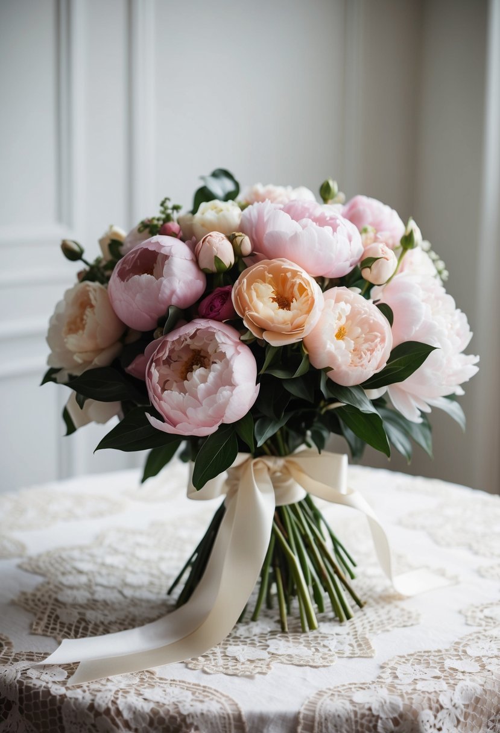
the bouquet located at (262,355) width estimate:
15.0 inches.
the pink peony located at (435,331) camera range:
38.4 inches.
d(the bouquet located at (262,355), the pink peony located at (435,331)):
6.1 inches.
